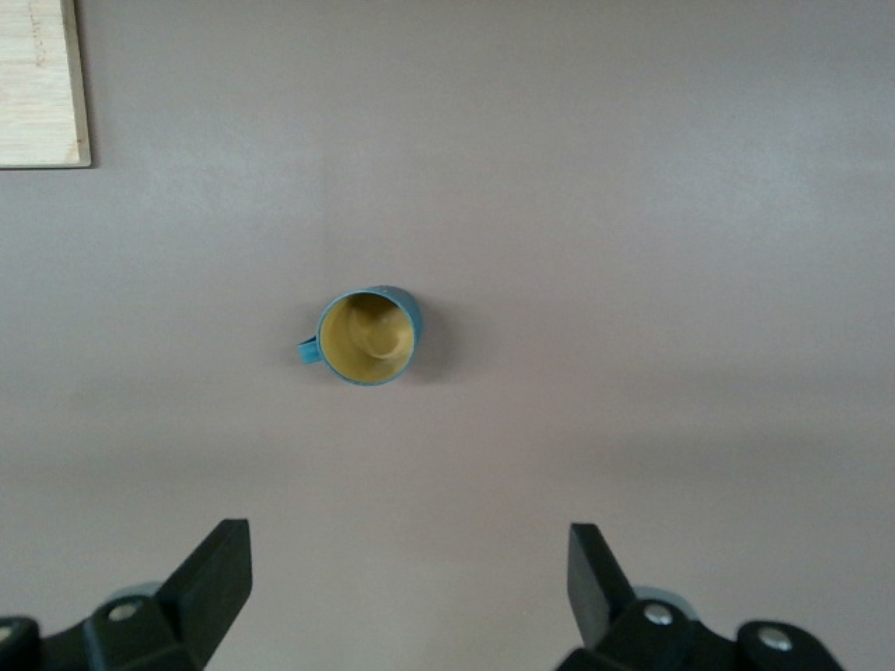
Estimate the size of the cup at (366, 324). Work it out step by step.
Physical span ≈ 9.1 cm
Edge pixels: (344, 378), (383, 285)
Span in pixels = sqrt((383 - 344)^2 + (378 - 285)^2) = 101 px
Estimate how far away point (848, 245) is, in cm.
51.1
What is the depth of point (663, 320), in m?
0.53
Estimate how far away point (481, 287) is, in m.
0.53
